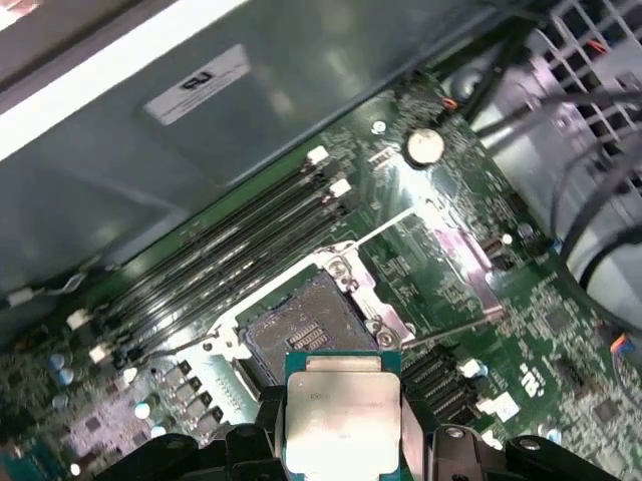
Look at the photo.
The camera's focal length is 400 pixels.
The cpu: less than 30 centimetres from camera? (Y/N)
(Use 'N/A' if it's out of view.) Y
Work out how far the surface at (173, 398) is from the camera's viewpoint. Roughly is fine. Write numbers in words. Twenty-one centimetres
